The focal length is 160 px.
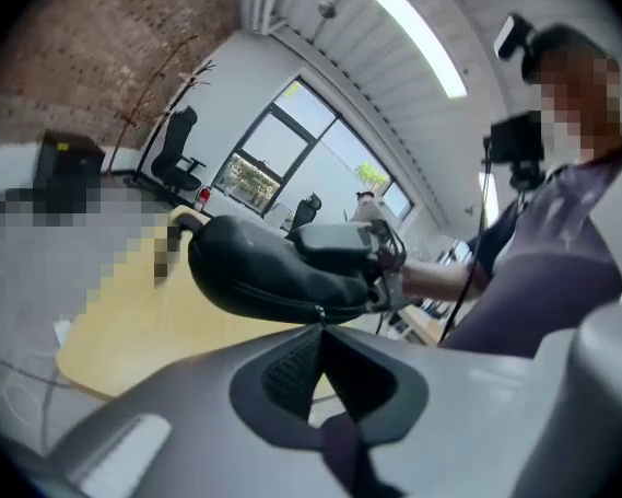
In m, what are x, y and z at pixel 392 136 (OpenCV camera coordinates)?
(1.333, -1.858, 2.196)

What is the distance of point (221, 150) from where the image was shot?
1.826 meters

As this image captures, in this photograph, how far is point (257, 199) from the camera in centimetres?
243.5

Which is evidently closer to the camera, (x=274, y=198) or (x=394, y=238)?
(x=394, y=238)

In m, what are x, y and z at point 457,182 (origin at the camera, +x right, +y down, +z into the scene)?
(2.415, -1.100, 2.032)

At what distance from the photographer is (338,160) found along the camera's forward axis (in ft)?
8.258

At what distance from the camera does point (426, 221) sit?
324.3 centimetres

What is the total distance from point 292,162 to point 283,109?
808 millimetres

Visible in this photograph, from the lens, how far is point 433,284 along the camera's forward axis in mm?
216

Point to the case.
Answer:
(261, 271)

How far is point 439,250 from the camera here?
11.131 feet

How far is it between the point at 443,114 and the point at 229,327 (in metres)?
2.576

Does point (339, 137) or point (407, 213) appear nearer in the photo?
point (339, 137)

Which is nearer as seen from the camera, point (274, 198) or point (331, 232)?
point (331, 232)

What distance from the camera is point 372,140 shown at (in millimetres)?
2325

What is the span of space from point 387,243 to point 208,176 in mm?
2468

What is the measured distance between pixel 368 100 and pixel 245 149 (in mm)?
1981

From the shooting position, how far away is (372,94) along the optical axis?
1.713 meters
